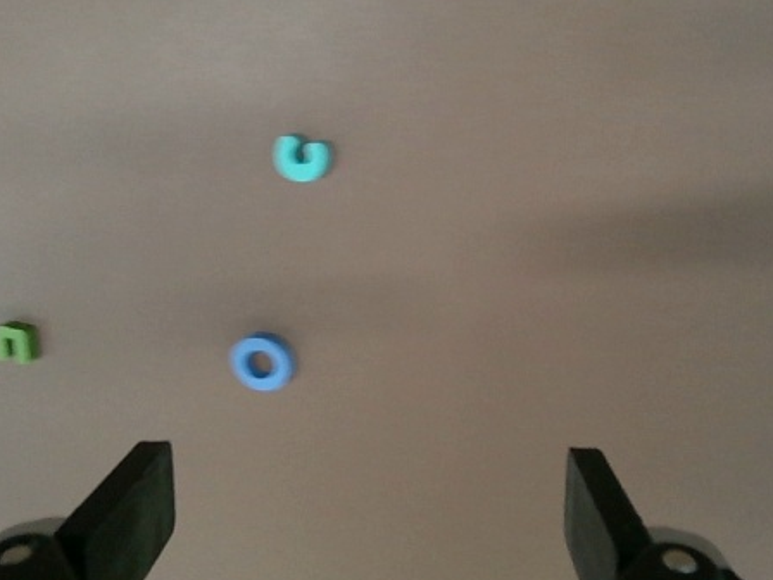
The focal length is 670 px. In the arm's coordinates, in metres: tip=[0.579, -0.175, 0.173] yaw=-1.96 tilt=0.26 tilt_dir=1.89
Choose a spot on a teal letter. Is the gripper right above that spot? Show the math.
Teal letter: pixel (301, 159)
Going straight down, the gripper lands at: (463, 261)
Error right in the image ~ -0.080 m
Error up in the image ~ 0.051 m
Image right, in the arm's axes = (cos(yaw), sin(yaw)) = (cos(-1.96), sin(-1.96)) = (-0.379, -0.925)
Image up, in the arm's axes = (-sin(yaw), cos(yaw)) = (0.925, -0.379)
Move = error right * image right + error up * image up = -0.080 * (-0.379, -0.925) + 0.051 * (0.925, -0.379) = (0.077, 0.055) m
Goal = tip + move = (0.579, -0.175) + (0.077, 0.055) = (0.656, -0.120) m
Distance to move = sqrt(0.077**2 + 0.055**2) = 0.095 m
Lined up (within 0.02 m)? 0.095 >= 0.02, so no
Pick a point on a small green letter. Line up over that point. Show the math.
Small green letter: pixel (16, 342)
Going straight down, the gripper lands at: (463, 261)
Error right in the image ~ -0.269 m
Error up in the image ~ -0.062 m
Image right, in the arm's axes = (cos(yaw), sin(yaw)) = (cos(-1.96), sin(-1.96)) = (-0.379, -0.925)
Image up, in the arm's axes = (-sin(yaw), cos(yaw)) = (0.925, -0.379)
Move = error right * image right + error up * image up = -0.269 * (-0.379, -0.925) + (-0.062) * (0.925, -0.379) = (0.045, 0.272) m
Goal = tip + move = (0.579, -0.175) + (0.045, 0.272) = (0.624, 0.097) m
Distance to move = sqrt(0.045**2 + 0.272**2) = 0.276 m
Lined up before the move (within 0.02 m)? 0.276 >= 0.02, so no
